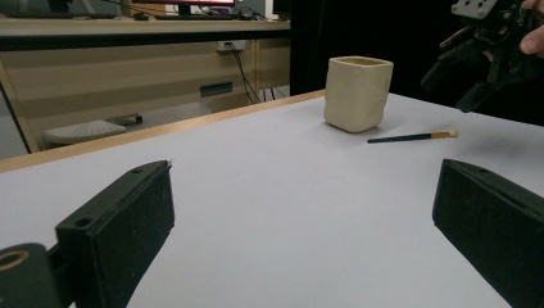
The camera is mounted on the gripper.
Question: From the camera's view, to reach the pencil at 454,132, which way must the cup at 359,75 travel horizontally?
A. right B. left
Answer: A

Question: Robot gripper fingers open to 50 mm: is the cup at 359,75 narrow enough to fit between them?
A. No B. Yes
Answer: A

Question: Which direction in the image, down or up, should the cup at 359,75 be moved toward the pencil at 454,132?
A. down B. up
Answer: A

